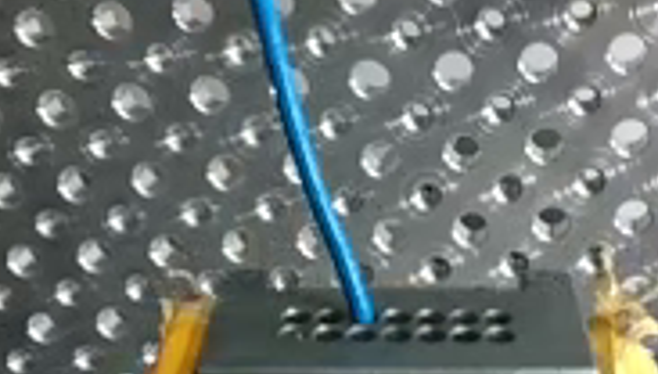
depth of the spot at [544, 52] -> 10.5 in
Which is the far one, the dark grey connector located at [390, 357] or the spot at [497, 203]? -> the spot at [497, 203]
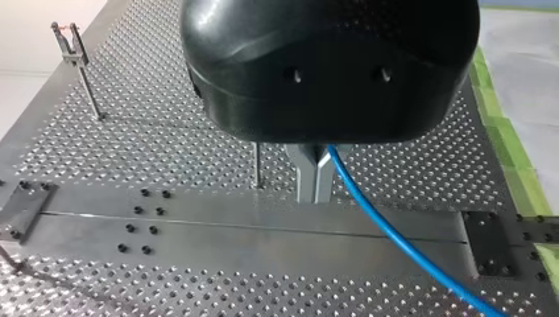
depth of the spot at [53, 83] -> 28.9 in
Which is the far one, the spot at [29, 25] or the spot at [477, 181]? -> the spot at [29, 25]
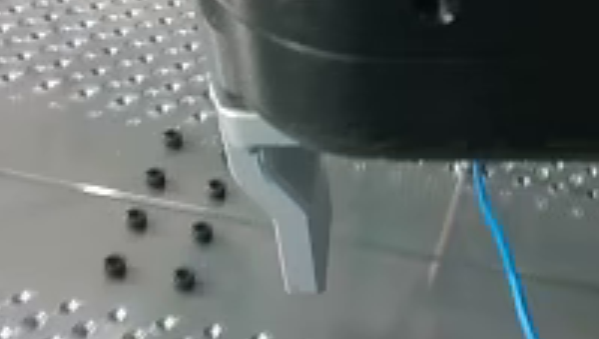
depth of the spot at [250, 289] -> 16.4 in
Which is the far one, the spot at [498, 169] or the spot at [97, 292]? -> the spot at [498, 169]
